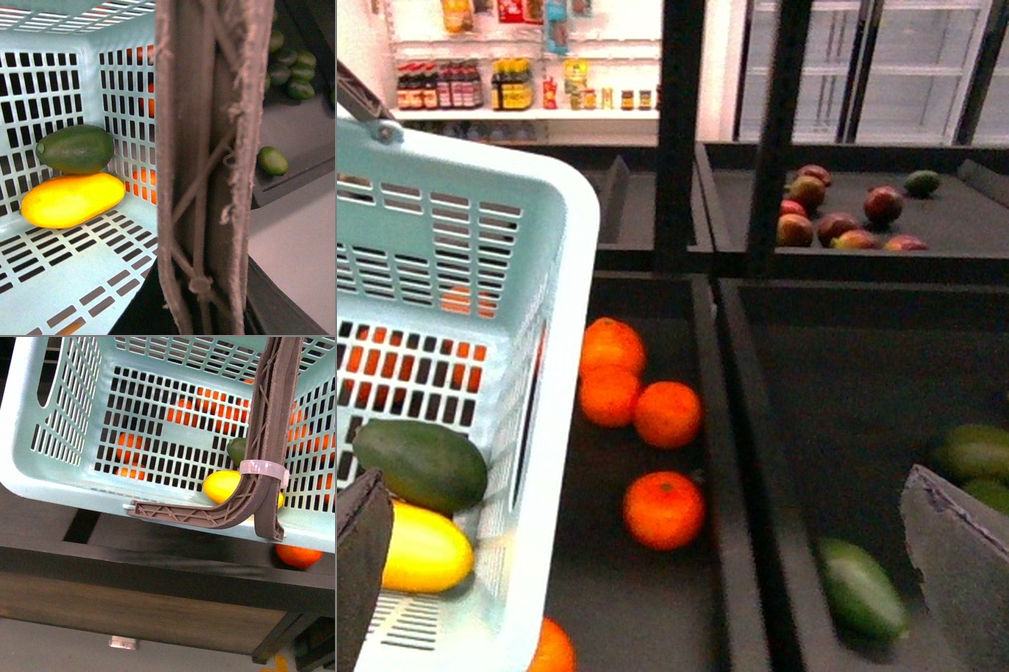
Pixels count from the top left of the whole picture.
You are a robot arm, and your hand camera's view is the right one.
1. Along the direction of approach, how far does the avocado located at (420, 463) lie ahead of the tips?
24.5 centimetres.
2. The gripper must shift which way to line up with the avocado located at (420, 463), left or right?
Left.
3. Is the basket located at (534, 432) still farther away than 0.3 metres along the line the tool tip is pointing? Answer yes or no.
No.
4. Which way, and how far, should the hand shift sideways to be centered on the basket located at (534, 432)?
Left 3.2 centimetres.
